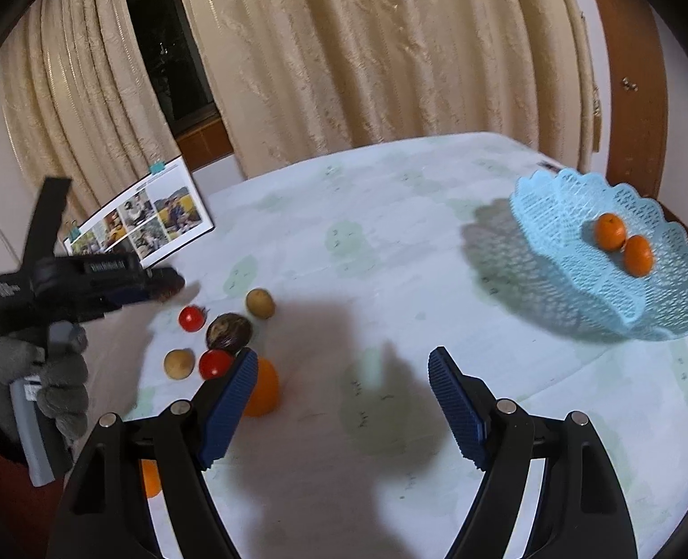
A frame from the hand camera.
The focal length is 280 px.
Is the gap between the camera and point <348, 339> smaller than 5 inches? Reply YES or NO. NO.
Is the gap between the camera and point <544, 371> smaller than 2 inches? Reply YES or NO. NO.
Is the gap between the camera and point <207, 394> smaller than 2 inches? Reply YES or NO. NO.
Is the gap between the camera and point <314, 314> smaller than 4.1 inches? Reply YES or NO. NO.
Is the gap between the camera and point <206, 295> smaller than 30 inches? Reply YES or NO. YES.
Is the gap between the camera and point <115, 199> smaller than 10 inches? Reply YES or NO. NO.
